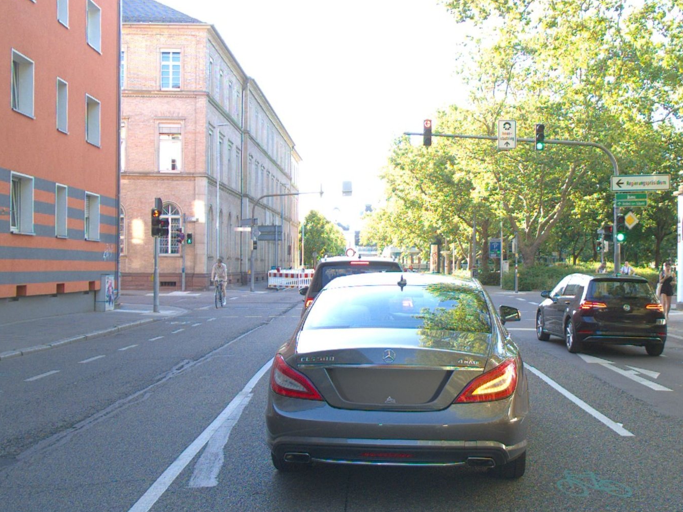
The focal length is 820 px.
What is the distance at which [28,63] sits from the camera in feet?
68.5

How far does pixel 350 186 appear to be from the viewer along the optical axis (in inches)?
1891

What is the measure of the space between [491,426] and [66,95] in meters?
20.8

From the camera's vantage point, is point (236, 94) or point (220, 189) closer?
point (220, 189)

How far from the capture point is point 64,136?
22992mm

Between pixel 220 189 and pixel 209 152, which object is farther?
pixel 220 189

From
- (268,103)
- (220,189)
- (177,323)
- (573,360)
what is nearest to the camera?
(573,360)

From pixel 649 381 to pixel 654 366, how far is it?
7.01ft

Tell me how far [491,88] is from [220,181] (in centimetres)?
1719

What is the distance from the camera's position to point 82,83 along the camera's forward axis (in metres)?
24.3

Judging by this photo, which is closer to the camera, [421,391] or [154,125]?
[421,391]

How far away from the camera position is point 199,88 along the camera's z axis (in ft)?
147

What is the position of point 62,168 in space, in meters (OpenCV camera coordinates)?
(-7.54, -2.27, 22.82)

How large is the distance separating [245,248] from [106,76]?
102ft

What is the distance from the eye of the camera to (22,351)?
14.9 meters

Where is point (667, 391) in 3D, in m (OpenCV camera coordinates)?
(4.17, 1.65, 10.29)

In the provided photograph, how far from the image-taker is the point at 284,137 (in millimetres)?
79946

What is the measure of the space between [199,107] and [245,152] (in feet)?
41.0

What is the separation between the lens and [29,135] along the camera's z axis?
67.6ft

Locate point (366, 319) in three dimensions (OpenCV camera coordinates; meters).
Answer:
(0.18, 0.44, 5.93)

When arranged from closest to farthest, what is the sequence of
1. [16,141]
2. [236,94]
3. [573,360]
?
[573,360], [16,141], [236,94]

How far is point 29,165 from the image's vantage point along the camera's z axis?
20647 mm

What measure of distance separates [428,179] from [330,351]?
6674 centimetres
